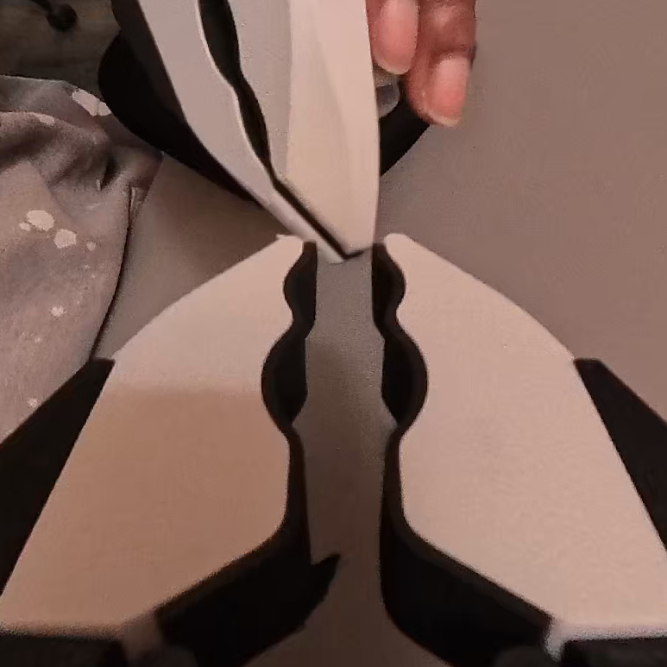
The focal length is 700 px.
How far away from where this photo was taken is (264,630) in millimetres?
77

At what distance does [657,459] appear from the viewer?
8.0 centimetres

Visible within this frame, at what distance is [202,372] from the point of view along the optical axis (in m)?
0.094

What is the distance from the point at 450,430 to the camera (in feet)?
0.278

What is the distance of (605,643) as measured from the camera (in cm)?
6.4

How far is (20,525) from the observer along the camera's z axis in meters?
0.074

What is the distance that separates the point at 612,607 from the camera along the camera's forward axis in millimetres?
66

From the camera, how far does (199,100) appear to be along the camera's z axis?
16.3 cm

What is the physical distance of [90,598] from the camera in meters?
0.068
